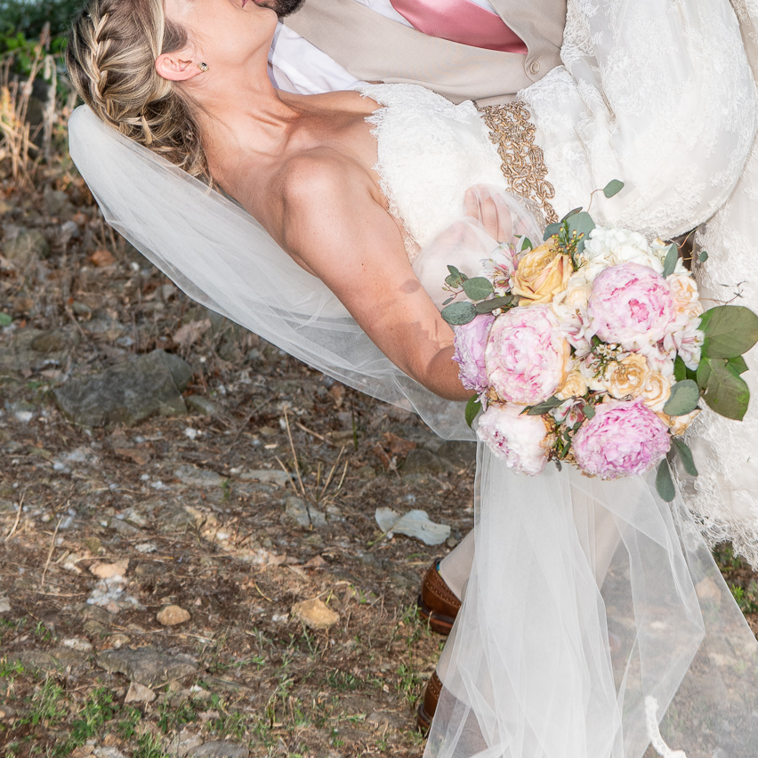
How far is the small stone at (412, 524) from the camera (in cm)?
438.7
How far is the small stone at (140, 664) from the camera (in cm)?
366.0
